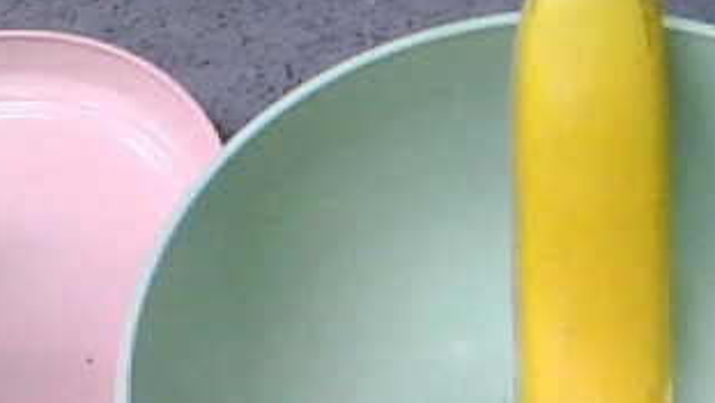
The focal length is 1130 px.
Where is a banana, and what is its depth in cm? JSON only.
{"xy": [592, 314], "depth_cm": 27.9}
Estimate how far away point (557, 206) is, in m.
0.28
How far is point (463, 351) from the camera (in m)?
0.34
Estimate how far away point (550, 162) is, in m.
0.27
